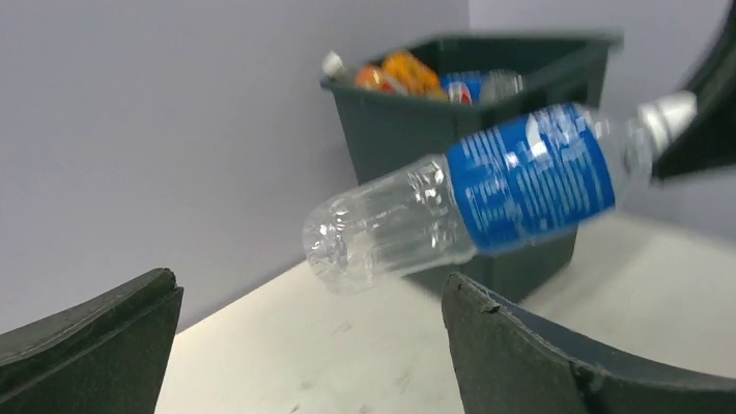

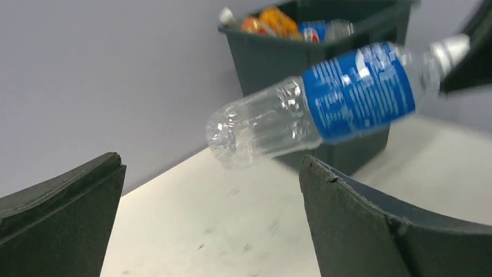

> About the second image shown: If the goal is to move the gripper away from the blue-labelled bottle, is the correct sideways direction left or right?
left
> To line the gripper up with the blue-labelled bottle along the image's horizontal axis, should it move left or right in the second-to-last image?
right
